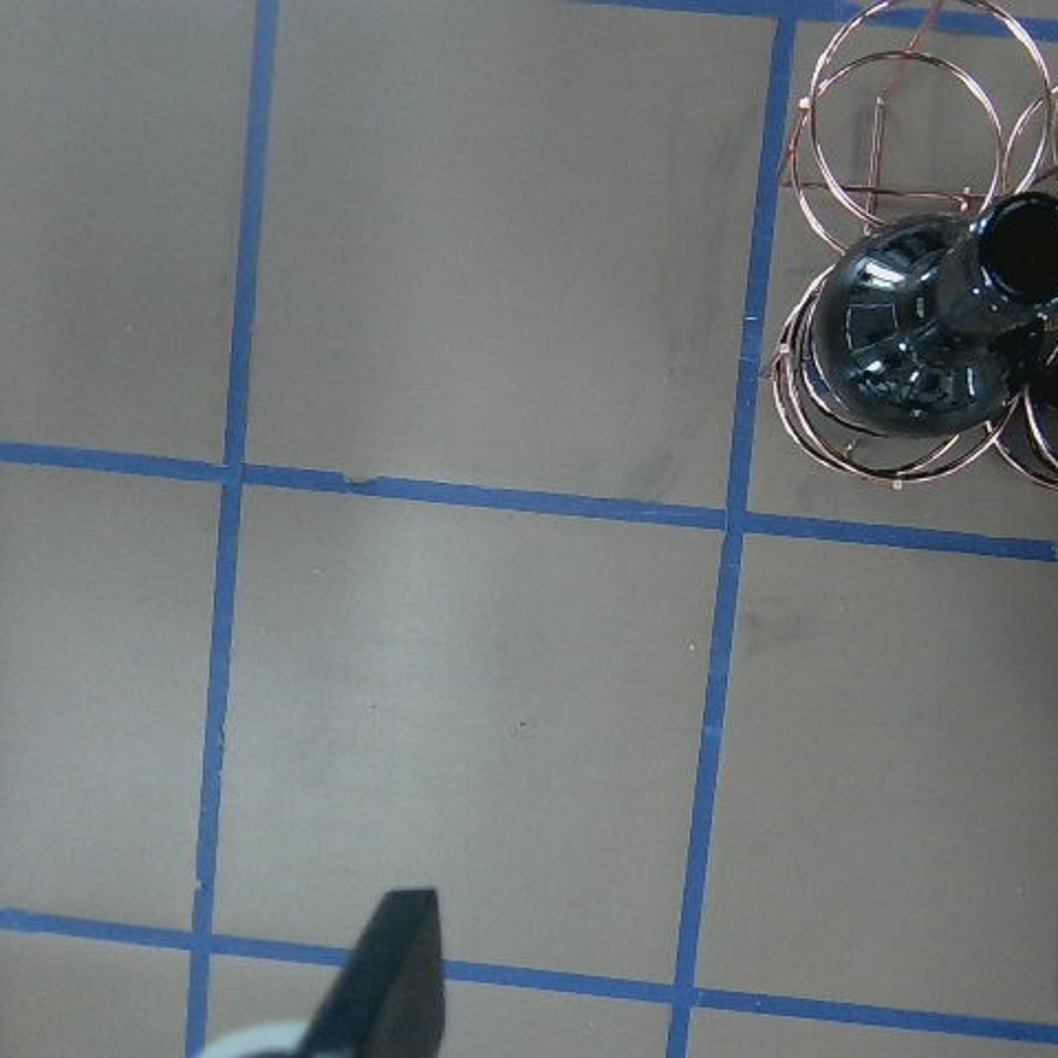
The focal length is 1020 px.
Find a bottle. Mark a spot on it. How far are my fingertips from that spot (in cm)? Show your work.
Where the fingertips would meet: pixel (745, 905), depth ~ 16.0 cm
Bottle: pixel (940, 375), depth ~ 30.8 cm
Forward = object depth - fingertip depth = 30.8 - 16.0 = 14.8 cm
Right of the fingertips ~ 6.9 cm
Down from the fingertips ~ -10.4 cm
Total distance = sqrt(forward**2 + right**2 + down**2) = sqrt(14.8**2 + 6.9**2 + (-10.4)**2) = 19.4 cm
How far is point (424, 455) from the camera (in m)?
0.490
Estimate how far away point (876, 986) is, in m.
0.505
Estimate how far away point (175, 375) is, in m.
0.490
